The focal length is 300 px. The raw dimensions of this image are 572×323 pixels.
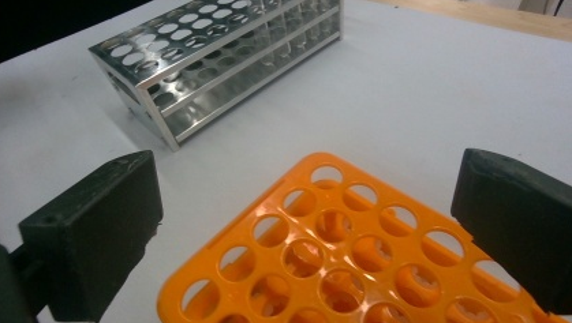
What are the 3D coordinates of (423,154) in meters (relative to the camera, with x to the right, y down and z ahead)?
(0.108, -0.005, 0.232)

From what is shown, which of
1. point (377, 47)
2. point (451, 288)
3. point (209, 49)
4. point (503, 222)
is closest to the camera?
point (503, 222)

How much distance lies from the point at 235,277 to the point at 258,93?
0.215m

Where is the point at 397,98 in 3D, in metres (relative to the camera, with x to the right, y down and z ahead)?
(0.105, -0.059, 0.279)

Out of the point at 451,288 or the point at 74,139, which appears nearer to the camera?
the point at 451,288

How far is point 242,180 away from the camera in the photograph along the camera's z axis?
23.8 centimetres

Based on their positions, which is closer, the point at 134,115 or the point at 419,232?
the point at 419,232

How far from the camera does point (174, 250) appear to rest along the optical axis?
0.204 m

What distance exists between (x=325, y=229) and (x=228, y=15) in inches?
8.75

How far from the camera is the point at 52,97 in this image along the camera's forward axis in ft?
1.180

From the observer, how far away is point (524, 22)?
0.375 meters

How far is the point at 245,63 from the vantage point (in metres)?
0.278

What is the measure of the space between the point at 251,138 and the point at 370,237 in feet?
0.508

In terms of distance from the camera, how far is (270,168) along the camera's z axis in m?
0.242

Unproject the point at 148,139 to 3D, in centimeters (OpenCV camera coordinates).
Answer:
(-13.3, -2.1, 28.5)

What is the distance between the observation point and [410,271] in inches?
5.14

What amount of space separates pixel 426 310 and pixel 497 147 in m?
0.167

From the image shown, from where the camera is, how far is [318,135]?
0.260 metres

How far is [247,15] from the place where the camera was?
0.270 meters

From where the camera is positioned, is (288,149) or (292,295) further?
(288,149)

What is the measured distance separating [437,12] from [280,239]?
0.426m

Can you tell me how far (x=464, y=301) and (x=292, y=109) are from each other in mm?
210

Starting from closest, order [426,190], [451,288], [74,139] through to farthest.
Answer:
[451,288] → [426,190] → [74,139]
